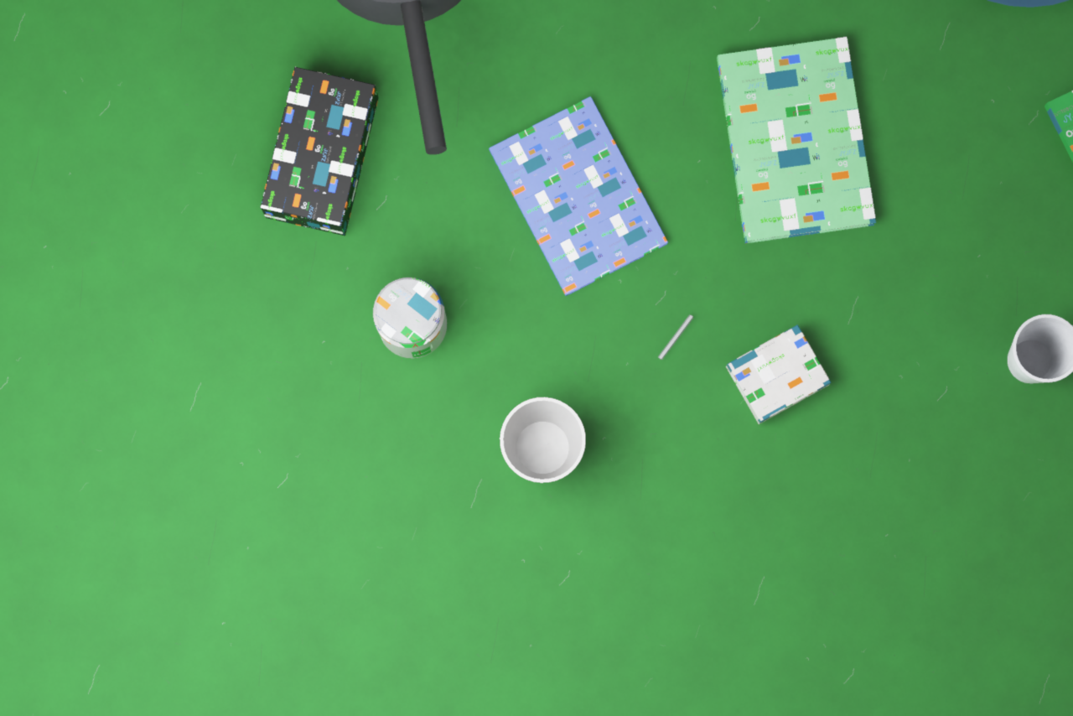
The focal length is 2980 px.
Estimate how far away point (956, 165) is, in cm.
321.9
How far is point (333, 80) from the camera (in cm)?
316.2
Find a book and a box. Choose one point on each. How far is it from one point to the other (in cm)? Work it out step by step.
Book: pixel (577, 196), depth ≈ 320.6 cm
Box: pixel (319, 151), depth ≈ 315.2 cm
Offset in the image plane ≈ 27.7 cm
Depth offset = 320.6 − 315.2 = 5.4 cm
Total distance = √(offset in the image plane² + depth offset²) = √(27.7² + 5.4²) = 28.2 cm
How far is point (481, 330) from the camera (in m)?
3.198
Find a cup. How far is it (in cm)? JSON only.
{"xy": [1042, 350], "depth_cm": 319.1}
